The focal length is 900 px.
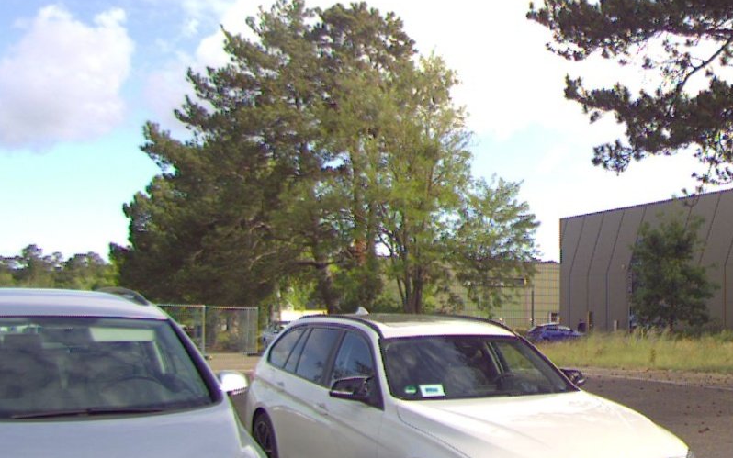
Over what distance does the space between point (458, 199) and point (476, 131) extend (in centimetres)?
607

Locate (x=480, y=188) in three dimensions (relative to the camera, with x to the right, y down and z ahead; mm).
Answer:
(5663, -1929, 44695)

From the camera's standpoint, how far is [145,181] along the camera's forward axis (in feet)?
256

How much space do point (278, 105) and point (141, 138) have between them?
6774 millimetres

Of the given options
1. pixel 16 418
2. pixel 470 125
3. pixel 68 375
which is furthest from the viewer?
pixel 470 125

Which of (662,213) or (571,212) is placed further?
(571,212)

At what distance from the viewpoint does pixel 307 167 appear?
49.5 m

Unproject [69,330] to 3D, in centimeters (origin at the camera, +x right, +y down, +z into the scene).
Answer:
(-160, 56, 548)

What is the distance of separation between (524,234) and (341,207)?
29.6 ft

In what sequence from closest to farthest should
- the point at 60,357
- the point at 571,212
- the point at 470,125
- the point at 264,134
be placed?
the point at 60,357 < the point at 470,125 < the point at 264,134 < the point at 571,212

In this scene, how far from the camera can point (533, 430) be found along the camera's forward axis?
4.97 metres

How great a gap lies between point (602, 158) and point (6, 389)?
15327 mm

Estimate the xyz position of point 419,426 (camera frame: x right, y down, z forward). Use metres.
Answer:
(0.30, 1.08, 5.19)

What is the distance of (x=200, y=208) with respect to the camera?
151 ft

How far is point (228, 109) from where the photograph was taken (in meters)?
52.6

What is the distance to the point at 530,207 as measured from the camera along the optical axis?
43.5 meters

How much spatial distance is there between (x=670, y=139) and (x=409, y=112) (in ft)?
95.5

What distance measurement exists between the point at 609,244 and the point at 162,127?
36337 mm

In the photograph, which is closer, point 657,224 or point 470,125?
point 657,224

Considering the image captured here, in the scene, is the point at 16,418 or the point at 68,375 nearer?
the point at 16,418

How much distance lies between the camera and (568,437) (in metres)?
4.87

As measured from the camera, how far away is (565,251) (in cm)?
7625

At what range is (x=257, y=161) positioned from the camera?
5413 cm
